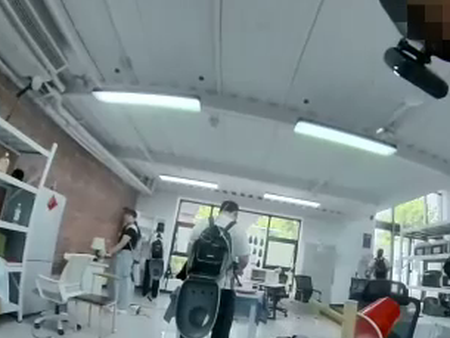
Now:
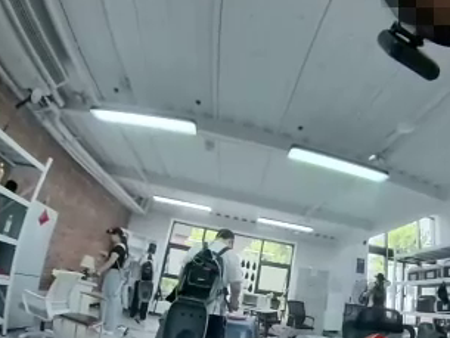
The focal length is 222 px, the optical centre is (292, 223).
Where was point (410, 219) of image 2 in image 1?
[418, 194]
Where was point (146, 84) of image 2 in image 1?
[148, 63]
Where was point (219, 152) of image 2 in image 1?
[224, 128]
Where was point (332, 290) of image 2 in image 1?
[339, 264]
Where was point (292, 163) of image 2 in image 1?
[299, 137]
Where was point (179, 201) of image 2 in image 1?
[185, 179]
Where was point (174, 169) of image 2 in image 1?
[179, 147]
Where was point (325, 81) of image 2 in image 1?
[331, 53]
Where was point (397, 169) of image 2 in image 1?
[405, 142]
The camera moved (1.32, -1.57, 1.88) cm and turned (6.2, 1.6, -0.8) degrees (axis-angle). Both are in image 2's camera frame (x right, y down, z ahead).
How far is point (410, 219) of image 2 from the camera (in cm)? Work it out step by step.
In image 1: (418, 194)
Lens distortion: too large to triangulate
Depth by eye ≈ 445.5 cm
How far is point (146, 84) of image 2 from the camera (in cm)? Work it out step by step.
In image 1: (148, 63)
Lens distortion: too large to triangulate
Depth by eye ≈ 195.9 cm
